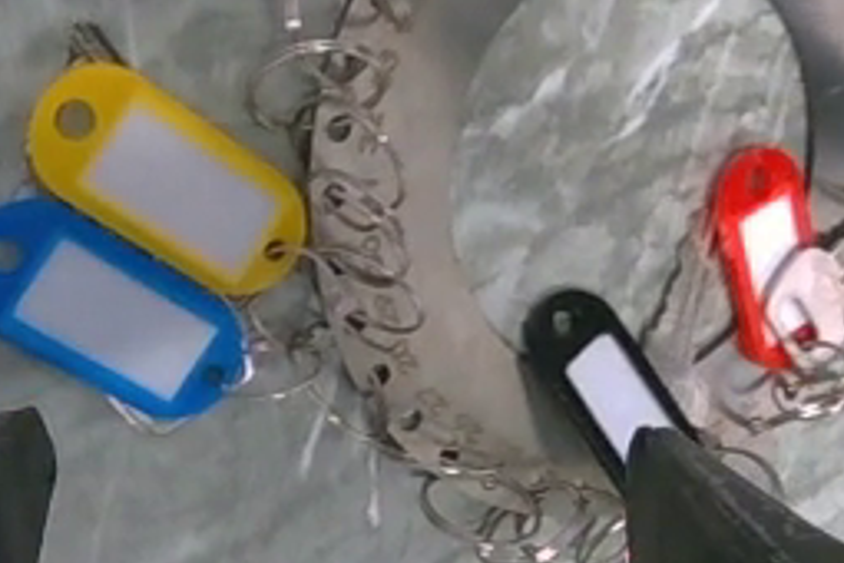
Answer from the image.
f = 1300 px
Q: If the red tag at (x=759, y=197) is pushed straight away from the yellow tag at (x=117, y=147), which way does the red tag at (x=759, y=197) slide in the image, left or right?
A) right B) left
A: A)
Q: Would the NumPy slice img[:, :img.shape[1] // 2] include the red tag at (x=759, y=197)?
A) yes B) no
A: B)
